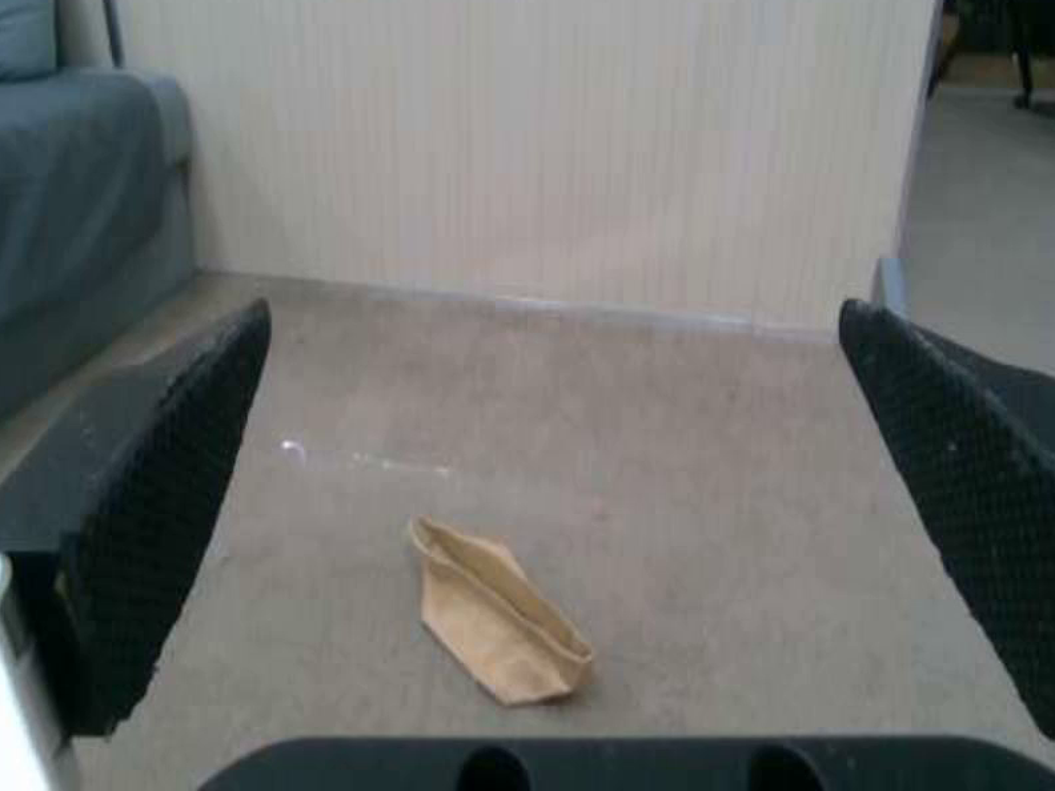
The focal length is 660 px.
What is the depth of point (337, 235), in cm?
119.4
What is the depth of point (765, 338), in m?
1.07
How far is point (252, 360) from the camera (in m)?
0.11
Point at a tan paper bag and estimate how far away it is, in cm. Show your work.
Position in the image: (496, 607)
Opposite edges: (410, 527), (564, 698)
Size in the image = √((564 - 410)² + (698 - 527)²) = 230 px
True size ≈ 21.0 cm
Depth = focal length · true size / size in the image = 660 · 21.0 / 230 = 60.3 cm
